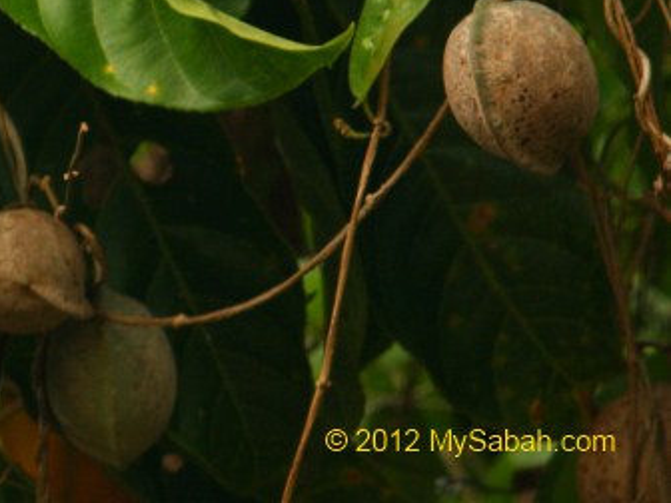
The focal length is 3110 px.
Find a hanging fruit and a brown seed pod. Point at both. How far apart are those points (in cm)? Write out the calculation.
Hanging fruit: at (520, 82), depth: about 111.1 cm
Brown seed pod: at (110, 382), depth: about 127.4 cm
Gap in the image plane: about 19.4 cm
Depth gap = 127.4 - 111.1 = 16.3 cm
Straight-line distance = sqrt(gap in the image plane^2 + depth gap^2) = sqrt(19.4^2 + 16.3^2) = 25.3 cm
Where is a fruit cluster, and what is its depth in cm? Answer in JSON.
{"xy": [32, 304], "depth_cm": 124.7}
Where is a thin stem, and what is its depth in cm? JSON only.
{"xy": [308, 266], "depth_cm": 122.7}
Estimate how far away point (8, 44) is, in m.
1.469
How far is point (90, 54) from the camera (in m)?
1.217
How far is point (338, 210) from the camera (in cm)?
143.1
